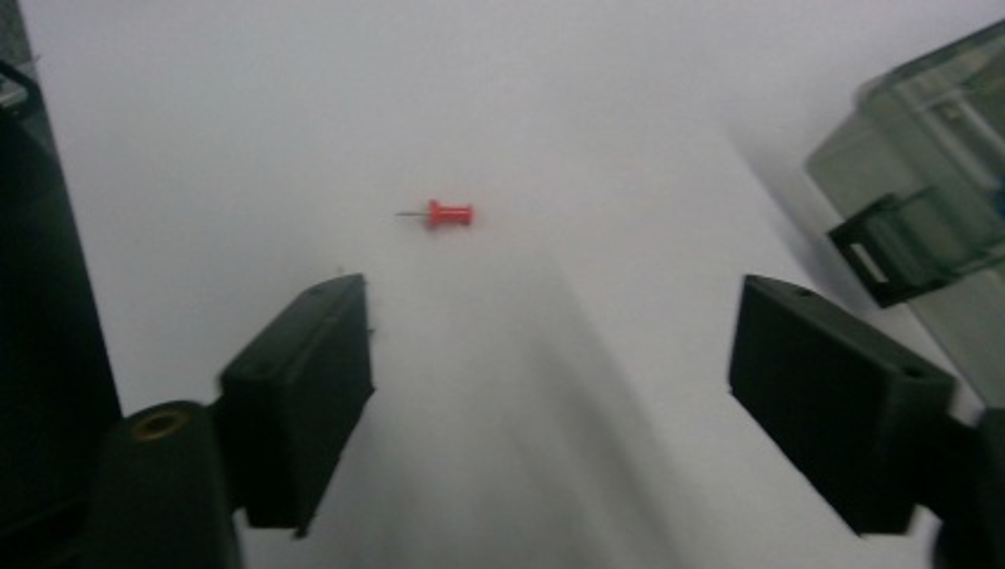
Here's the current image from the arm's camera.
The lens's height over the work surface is 14.7 cm.
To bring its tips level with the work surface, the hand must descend 3.8 cm.
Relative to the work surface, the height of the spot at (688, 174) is 0.0 cm.
